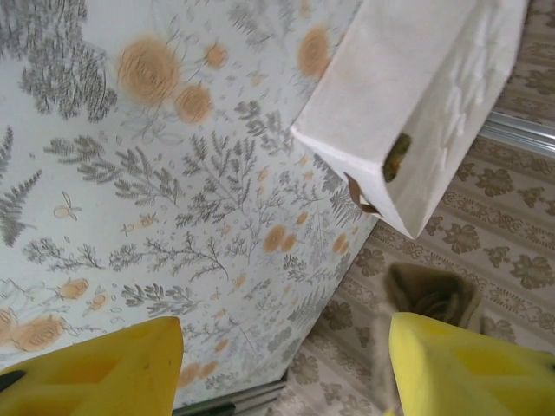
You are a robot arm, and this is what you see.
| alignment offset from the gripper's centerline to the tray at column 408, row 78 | right by 11.1cm, then up by 4.5cm |
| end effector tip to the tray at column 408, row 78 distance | 28.0cm |
